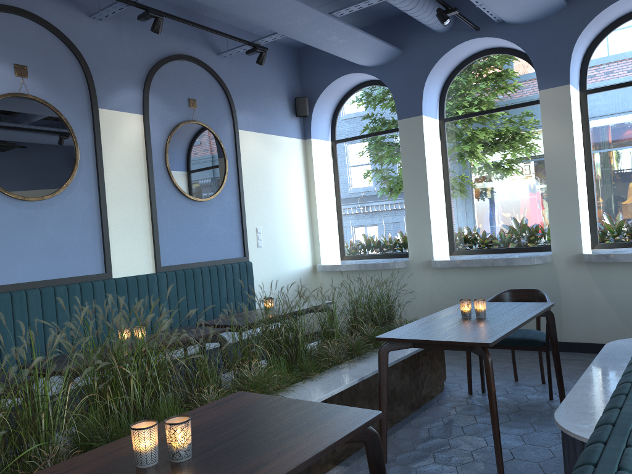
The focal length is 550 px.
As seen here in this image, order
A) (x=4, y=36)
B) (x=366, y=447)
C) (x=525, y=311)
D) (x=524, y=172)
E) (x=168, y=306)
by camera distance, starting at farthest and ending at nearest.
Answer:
(x=524, y=172) → (x=168, y=306) → (x=4, y=36) → (x=525, y=311) → (x=366, y=447)

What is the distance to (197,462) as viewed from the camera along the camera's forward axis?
1612 millimetres

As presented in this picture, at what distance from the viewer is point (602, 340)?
538cm

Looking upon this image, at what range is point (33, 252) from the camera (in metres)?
4.35

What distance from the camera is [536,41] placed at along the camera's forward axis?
5596mm

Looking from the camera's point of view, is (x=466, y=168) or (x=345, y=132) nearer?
(x=466, y=168)

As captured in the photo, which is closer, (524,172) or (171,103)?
(171,103)

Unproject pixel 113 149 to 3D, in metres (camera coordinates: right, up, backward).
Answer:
(-1.85, 0.80, -5.00)

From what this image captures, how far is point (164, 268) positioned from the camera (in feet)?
17.5

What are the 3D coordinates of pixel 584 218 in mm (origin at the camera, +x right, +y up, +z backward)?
(2766, 187, -5632)

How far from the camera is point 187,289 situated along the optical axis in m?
5.49

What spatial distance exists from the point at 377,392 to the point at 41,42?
386 cm

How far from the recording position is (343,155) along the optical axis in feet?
25.0

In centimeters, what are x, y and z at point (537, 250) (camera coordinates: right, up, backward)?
(249, -16, -615)

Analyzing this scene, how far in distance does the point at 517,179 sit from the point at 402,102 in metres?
1.61

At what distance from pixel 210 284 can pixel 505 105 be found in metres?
3.90

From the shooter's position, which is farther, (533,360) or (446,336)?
(533,360)

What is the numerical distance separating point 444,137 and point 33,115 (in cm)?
450

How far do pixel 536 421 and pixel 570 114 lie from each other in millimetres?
3181

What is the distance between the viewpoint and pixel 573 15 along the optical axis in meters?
5.38

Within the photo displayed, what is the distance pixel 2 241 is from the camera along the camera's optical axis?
13.7ft

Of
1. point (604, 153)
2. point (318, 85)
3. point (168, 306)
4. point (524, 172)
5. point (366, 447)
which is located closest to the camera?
point (366, 447)

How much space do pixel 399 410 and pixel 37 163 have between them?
3.41m
